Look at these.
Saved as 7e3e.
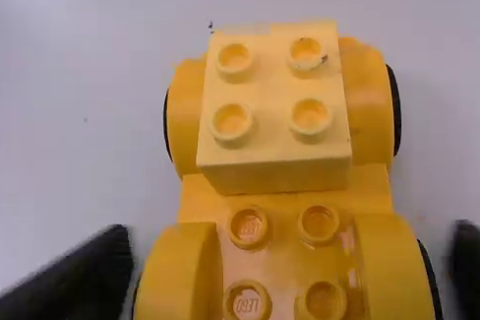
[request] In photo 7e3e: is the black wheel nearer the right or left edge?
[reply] right
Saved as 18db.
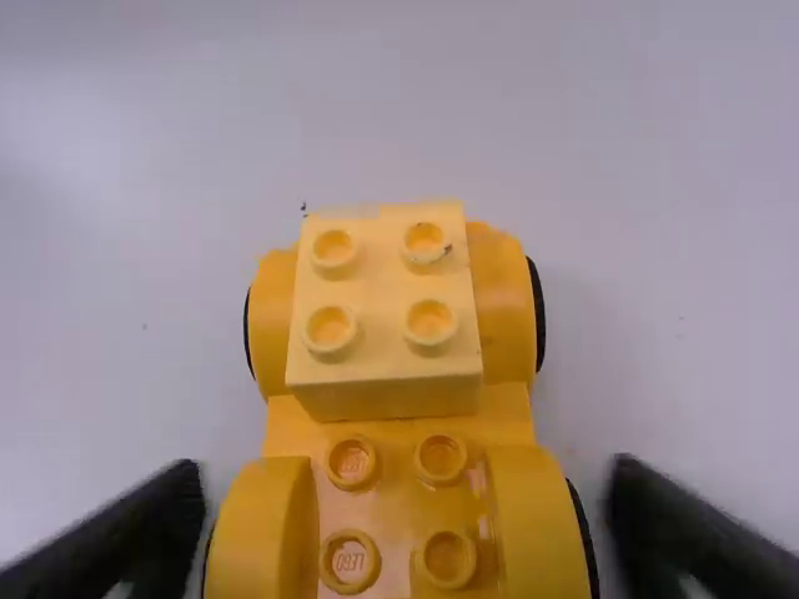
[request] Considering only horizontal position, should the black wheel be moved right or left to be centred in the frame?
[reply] left
